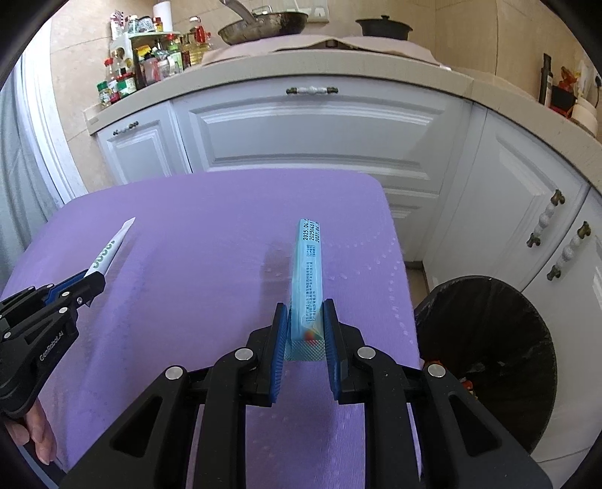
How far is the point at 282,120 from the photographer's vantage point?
19.88 inches

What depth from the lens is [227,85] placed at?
17.06 inches

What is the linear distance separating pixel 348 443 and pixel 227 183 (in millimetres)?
298

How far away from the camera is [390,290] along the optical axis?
16.1cm

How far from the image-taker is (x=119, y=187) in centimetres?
32.8

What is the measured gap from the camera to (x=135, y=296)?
0.540 feet

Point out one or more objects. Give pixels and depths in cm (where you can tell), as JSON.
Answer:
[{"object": "black liner", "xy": [489, 357], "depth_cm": 25.7}, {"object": "wok", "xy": [263, 25]}, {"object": "light blue packet", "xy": [309, 271], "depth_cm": 12.5}]

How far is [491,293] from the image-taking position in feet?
0.776

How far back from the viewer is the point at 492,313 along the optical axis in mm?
243

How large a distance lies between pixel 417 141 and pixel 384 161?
4.28 inches

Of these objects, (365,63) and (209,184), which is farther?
(365,63)

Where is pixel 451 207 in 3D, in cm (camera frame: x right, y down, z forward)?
(44.4, -13.6, 58.1)

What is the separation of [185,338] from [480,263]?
58.6 centimetres

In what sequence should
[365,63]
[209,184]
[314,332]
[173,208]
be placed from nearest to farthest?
[314,332] → [173,208] → [209,184] → [365,63]

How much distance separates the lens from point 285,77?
0.417 m

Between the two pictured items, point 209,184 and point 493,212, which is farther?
point 493,212

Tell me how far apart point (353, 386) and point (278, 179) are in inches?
10.06

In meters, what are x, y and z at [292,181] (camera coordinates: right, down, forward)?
(-0.014, -0.087, 0.272)
